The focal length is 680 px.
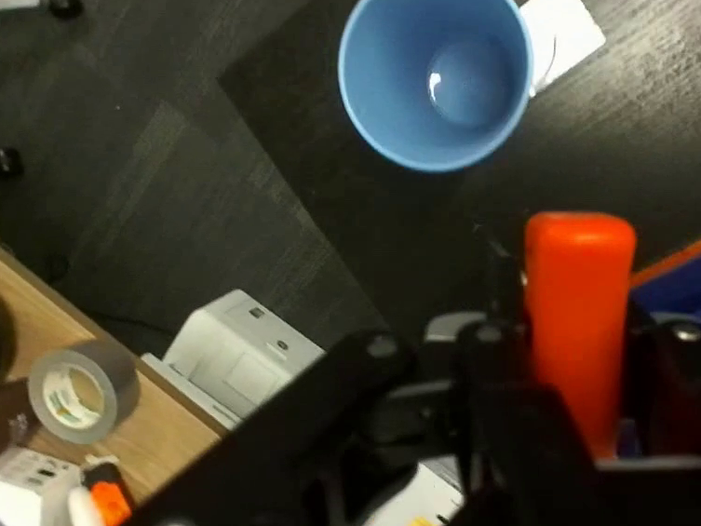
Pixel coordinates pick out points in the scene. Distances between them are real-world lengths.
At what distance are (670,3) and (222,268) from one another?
1419mm

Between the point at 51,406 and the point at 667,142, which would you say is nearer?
the point at 667,142

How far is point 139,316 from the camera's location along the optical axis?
1.83 meters

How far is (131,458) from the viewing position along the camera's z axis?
0.94 meters

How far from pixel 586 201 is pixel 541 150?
0.05 metres

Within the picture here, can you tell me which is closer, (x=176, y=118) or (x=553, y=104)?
(x=553, y=104)

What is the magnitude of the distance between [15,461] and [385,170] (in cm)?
74.3

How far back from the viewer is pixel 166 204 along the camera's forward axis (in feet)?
5.68

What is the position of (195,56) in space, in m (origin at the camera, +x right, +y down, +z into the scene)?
(-0.350, -0.475, 1.630)

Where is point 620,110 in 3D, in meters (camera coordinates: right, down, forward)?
(0.172, -0.098, 0.417)

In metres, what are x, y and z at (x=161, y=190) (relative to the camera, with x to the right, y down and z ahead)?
(-0.452, -0.176, 1.728)

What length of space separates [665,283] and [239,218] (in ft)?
4.42

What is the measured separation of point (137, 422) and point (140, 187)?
36.89 inches

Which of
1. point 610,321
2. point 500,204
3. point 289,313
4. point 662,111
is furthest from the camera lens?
point 289,313

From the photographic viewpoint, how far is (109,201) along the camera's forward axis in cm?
179.0

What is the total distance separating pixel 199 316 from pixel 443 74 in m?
1.16

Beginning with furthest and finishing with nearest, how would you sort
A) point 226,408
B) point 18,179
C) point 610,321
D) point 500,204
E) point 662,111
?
point 18,179 → point 226,408 → point 500,204 → point 662,111 → point 610,321

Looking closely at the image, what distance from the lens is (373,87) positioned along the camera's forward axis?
0.36 m

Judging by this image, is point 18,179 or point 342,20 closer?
point 342,20

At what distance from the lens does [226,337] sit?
150.5 centimetres

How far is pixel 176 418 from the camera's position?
912 mm

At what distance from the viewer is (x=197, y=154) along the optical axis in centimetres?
167.3

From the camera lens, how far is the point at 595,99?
42.0cm
